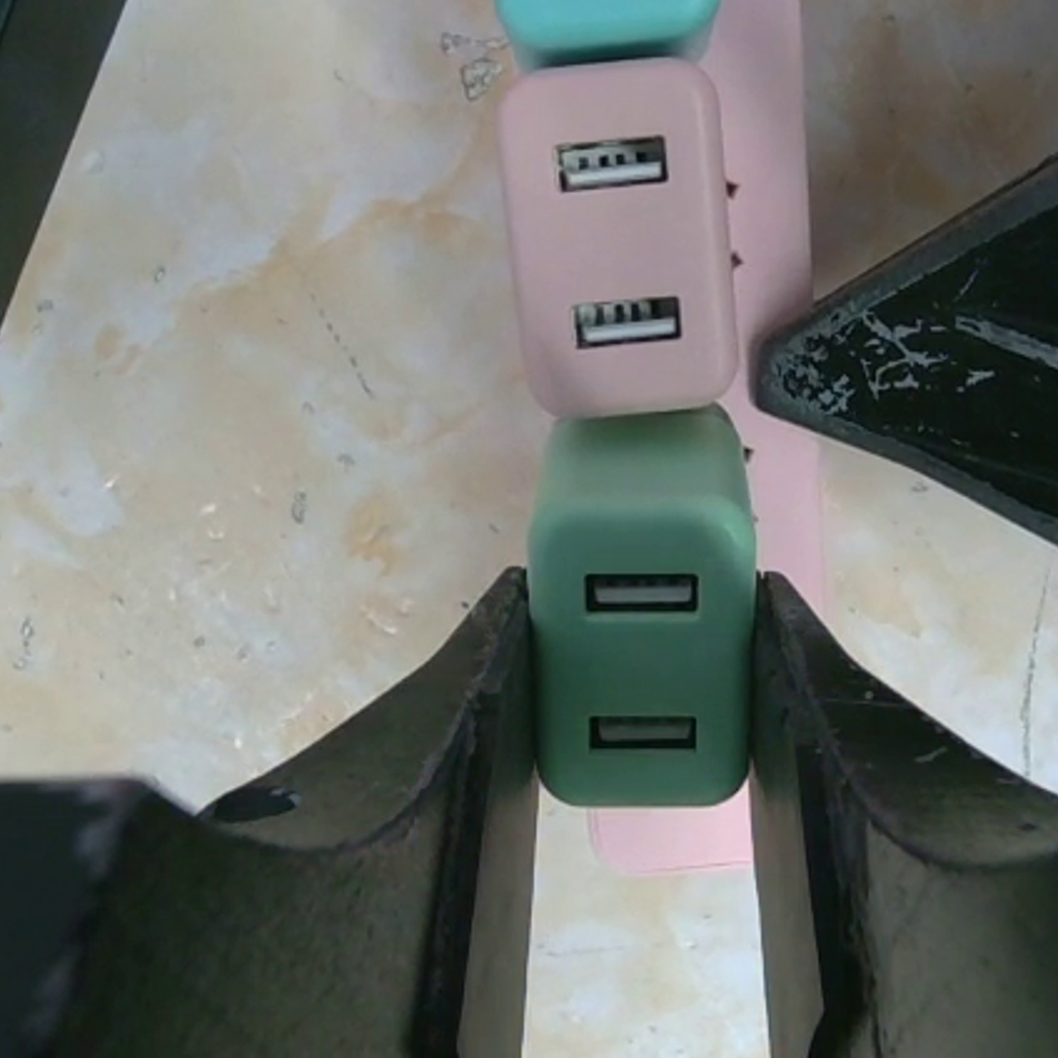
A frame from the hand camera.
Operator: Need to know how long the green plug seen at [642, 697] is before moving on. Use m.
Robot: 0.046 m
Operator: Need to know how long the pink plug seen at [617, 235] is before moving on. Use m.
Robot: 0.039 m
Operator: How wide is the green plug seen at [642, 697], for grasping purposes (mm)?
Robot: 25 mm
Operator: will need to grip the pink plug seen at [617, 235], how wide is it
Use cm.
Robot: 2.5 cm
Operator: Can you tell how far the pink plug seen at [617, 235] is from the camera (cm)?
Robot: 12.3 cm
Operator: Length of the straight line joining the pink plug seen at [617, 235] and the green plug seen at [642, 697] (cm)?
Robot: 5.2 cm
